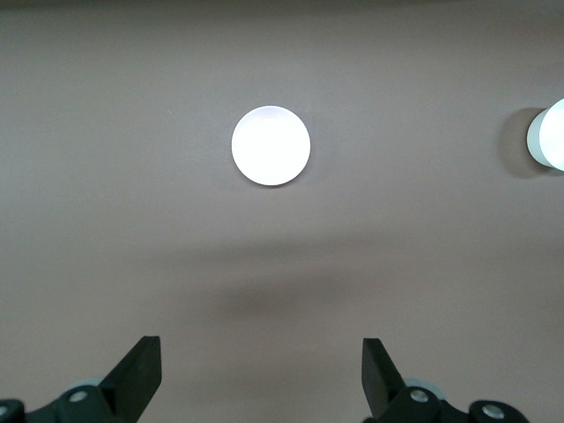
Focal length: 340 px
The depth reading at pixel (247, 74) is 55.2 centimeters.
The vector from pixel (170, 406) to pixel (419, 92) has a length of 69.0 centimeters.
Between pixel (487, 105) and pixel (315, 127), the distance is 29.3 centimeters.
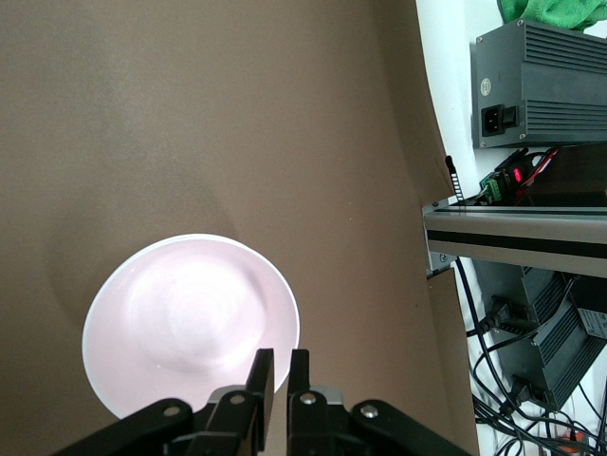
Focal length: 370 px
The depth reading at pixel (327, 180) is 31.7 centimeters.
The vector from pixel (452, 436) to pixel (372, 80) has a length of 39.5 centimeters.
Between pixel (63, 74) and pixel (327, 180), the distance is 19.8 centimeters.
